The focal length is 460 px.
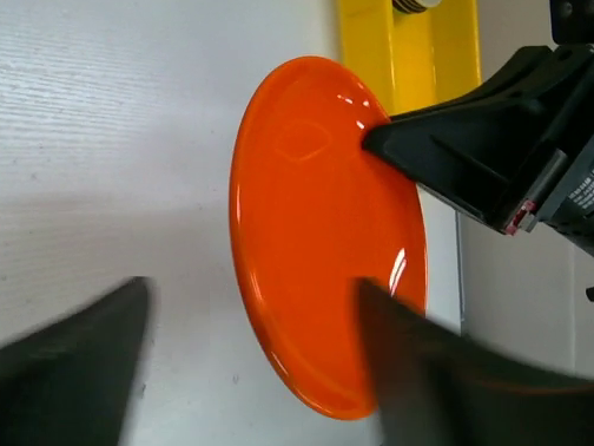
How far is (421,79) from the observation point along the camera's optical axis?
2.115ft

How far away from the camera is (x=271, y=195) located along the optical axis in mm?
183

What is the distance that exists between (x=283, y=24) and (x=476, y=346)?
0.41 m

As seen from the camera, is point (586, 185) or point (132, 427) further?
point (132, 427)

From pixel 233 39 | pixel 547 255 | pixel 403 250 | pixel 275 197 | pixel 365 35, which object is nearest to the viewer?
pixel 275 197

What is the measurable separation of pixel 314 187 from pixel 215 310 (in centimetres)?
19.8

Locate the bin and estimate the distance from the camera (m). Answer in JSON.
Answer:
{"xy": [365, 17], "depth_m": 0.483}

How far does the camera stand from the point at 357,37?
49.1cm

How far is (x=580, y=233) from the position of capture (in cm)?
28.7

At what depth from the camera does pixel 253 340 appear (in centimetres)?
40.3

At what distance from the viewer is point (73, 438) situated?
0.08 m

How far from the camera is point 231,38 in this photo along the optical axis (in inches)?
15.26

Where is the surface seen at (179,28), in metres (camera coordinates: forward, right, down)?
(0.348, -0.089, -0.147)

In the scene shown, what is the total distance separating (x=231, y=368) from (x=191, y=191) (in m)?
0.15

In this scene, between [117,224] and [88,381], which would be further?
[117,224]

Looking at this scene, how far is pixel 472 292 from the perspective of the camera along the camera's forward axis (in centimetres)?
80.2

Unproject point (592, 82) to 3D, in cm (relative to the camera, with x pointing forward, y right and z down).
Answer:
(24.2, 14.9, -7.1)

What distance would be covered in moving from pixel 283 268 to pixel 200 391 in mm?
222
